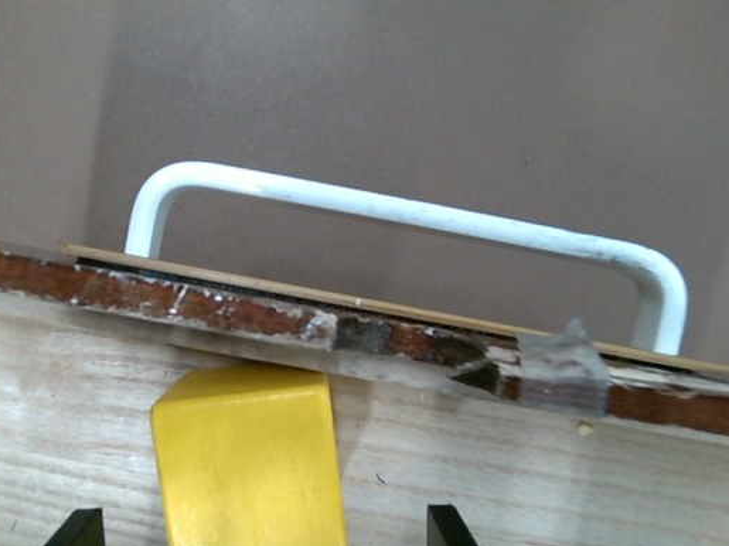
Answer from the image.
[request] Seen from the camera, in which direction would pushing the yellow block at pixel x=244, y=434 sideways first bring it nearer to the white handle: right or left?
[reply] Right
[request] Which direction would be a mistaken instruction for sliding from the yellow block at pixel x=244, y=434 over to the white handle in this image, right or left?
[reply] Left
